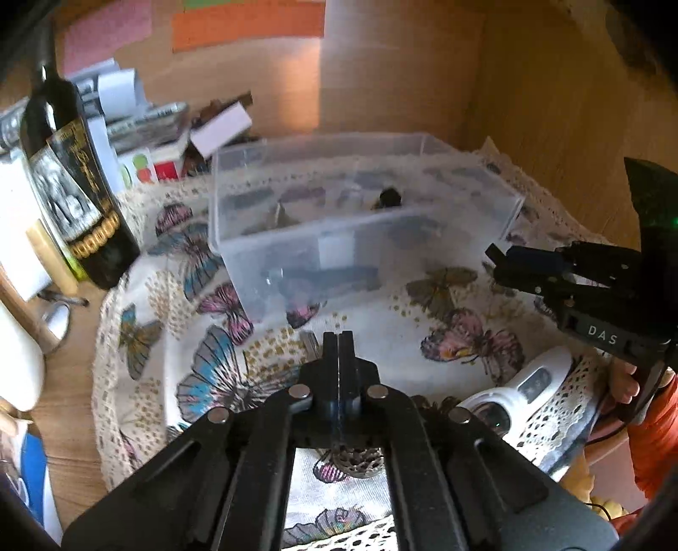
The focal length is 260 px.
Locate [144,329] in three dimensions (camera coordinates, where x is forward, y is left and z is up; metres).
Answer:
(0.157, 0.151, -0.043)

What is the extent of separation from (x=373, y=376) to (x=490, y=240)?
20.5 cm

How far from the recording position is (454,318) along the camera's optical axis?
186mm

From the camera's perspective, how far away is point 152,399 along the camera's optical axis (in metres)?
0.120

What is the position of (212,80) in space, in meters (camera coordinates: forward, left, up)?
(0.241, 0.167, 0.254)

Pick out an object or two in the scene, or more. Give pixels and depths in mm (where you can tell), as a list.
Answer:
- dark wine bottle (72, 191)
- butterfly-print cloth (445, 352): 166 mm
- filigree keyring charm (358, 464)
- clear plastic bin (365, 237)

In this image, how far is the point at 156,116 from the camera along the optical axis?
0.173 metres

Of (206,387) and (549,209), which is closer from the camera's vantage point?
(206,387)

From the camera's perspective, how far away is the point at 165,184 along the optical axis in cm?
22.0

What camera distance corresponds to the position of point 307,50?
26.0 centimetres

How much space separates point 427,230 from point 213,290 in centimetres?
16.6

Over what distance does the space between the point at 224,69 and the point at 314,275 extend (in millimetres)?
309

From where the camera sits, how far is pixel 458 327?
0.181 m

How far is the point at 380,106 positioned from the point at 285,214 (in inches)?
10.57

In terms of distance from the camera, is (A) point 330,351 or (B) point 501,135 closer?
(A) point 330,351

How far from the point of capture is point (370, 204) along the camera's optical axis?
28.9 cm

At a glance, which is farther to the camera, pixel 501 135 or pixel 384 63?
pixel 501 135

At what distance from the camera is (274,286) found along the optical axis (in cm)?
15.8
